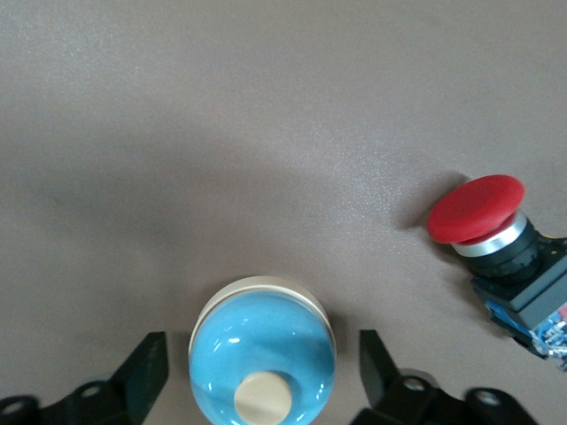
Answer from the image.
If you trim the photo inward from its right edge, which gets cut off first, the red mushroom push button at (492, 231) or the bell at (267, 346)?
the red mushroom push button
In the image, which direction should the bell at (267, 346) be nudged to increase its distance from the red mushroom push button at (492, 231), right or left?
left
